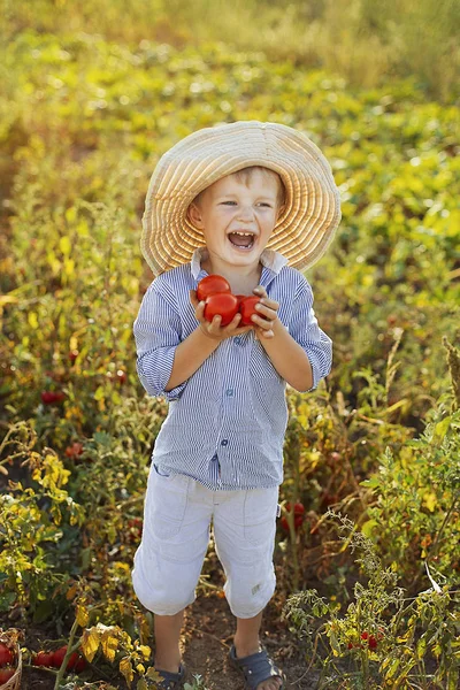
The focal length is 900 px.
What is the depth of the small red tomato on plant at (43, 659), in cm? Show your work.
Opposite edges: (31, 659), (52, 659)
Actual size ≈ 5.3 cm
Apparent size = 52 − 31 = 21 px
Distance from the camera = focal length × actual size / apparent size = 900 × 5.3 / 21 = 227.1 cm
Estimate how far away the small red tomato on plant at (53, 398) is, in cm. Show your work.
Opposite edges: (41, 397), (65, 397)
Actual size ≈ 8.8 cm
Apparent size = 65 − 41 = 24 px
Distance from the camera = focal length × actual size / apparent size = 900 × 8.8 / 24 = 330.0 cm
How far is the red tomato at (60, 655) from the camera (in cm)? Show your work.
Opposite edges: (65, 645), (56, 669)
Actual size ≈ 6.6 cm
Apparent size = √((65 − 56)² + (669 − 645)²) = 26 px
Distance from the camera = focal length × actual size / apparent size = 900 × 6.6 / 26 = 228.5 cm
